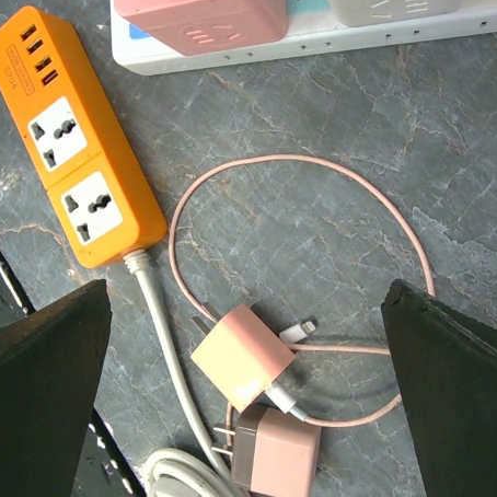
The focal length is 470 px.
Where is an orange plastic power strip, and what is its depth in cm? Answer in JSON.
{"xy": [88, 168], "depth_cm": 27.3}
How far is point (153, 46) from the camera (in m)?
0.25
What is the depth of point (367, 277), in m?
0.26
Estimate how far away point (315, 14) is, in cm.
22.5
